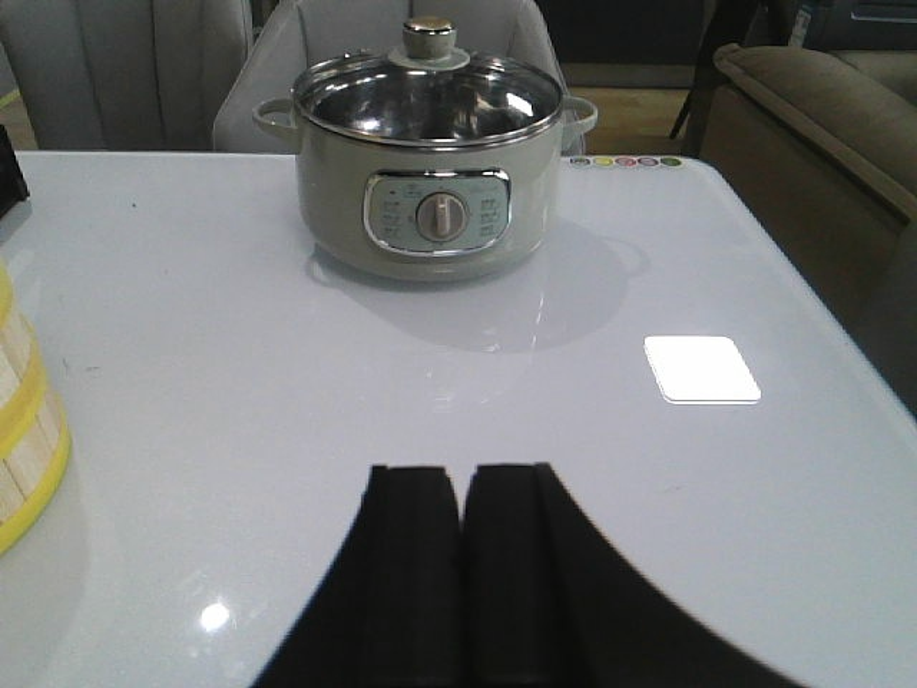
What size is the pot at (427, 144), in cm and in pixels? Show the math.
Physical span ≈ 25.6 cm
Opposite edges: (293, 86), (549, 224)
Apparent span = √((549 - 293)² + (224 - 86)²) = 291 px
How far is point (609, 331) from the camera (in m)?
0.593
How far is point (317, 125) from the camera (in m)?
0.566
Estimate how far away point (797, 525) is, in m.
0.442
